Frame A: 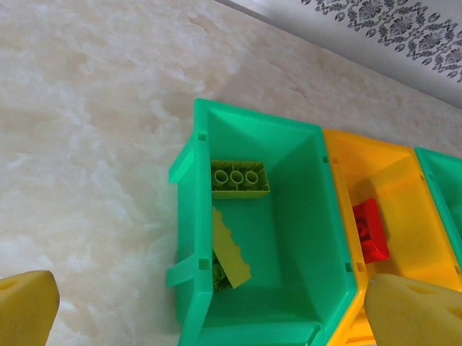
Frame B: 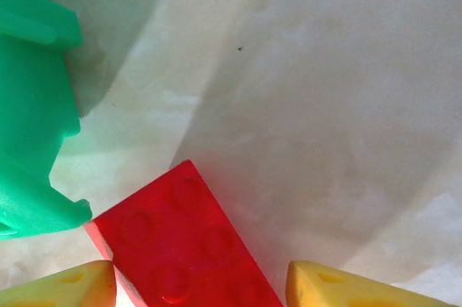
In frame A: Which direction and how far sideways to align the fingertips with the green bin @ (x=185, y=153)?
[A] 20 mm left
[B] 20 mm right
A
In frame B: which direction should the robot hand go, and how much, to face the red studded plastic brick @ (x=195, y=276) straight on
2 mm left, 1 mm up.
